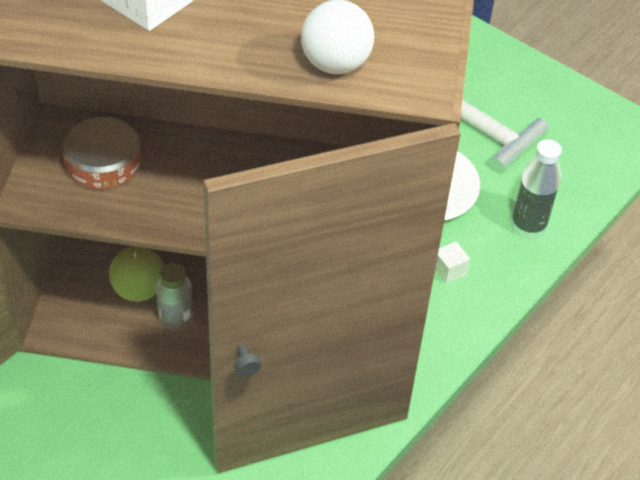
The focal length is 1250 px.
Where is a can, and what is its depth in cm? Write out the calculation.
Position in the image: (101, 152)
Edges: (63, 153), (140, 153)
Span in the image = 140 - 63 = 77 px
True span: about 8.4 cm
Depth = focal length * true span / span in the image = 1250 * 8.4 / 77 = 136.4 cm
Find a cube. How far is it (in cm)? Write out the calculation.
Position in the image: (452, 262)
Edges: (444, 247), (458, 277)
Span in the image = sqrt((458 - 444)^2 + (277 - 247)^2) = 33 px
True span: about 4.3 cm
Depth = focal length * true span / span in the image = 1250 * 4.3 / 33 = 162.9 cm
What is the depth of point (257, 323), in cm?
124.2
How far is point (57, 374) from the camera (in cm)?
152.3
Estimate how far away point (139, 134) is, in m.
1.441
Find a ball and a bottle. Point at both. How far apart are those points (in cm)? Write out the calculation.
Ball: pixel (337, 37), depth: about 111.7 cm
Bottle: pixel (537, 192), depth: about 162.1 cm
Difference in the image plane: about 29.2 cm
Depth difference = 162.1 - 111.7 = 50.4 cm
Distance = sqrt(difference in the image plane^2 + depth difference^2) = sqrt(29.2^2 + 50.4^2) = 58.2 cm
